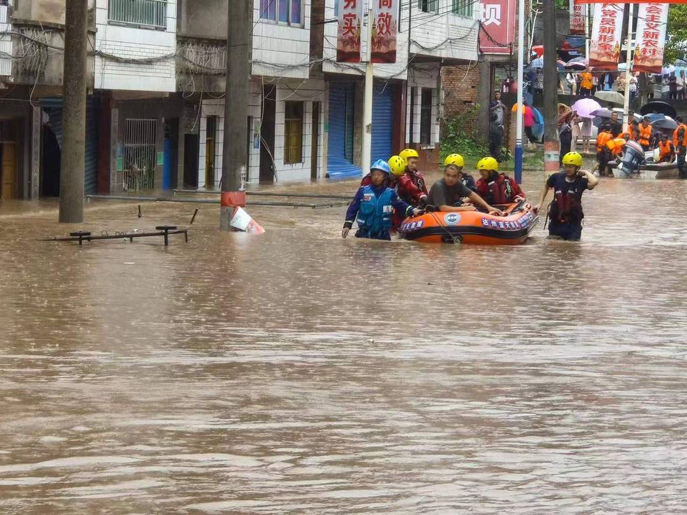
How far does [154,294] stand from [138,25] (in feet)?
54.3

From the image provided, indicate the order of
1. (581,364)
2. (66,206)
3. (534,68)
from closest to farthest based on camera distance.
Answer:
1. (581,364)
2. (66,206)
3. (534,68)

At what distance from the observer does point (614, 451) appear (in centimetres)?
768

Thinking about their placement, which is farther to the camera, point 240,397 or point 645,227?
point 645,227

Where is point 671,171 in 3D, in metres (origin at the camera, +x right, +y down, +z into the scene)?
(10.67, -2.81, 47.97)

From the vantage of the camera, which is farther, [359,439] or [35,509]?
[359,439]

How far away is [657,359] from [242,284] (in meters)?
6.03

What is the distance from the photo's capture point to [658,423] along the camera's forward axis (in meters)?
8.48

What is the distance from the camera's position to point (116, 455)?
731cm

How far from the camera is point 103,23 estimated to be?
94.4 ft

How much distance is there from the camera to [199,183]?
36.8 meters

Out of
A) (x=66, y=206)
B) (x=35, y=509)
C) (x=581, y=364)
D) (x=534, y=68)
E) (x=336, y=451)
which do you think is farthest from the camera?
(x=534, y=68)

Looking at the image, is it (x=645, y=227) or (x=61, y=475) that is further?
(x=645, y=227)

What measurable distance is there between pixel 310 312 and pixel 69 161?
10.6m

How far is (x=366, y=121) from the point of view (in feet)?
109

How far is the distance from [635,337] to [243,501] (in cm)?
652

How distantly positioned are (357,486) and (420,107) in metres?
44.3

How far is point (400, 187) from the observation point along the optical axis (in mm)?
23016

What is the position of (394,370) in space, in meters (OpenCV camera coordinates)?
(0.35, 0.79, 10.20)

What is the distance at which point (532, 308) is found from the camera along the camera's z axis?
14477 mm

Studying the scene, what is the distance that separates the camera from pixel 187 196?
1293 inches

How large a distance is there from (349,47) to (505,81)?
31435mm

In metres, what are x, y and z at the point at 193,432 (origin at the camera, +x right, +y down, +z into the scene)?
(-0.81, 0.94, 7.93)
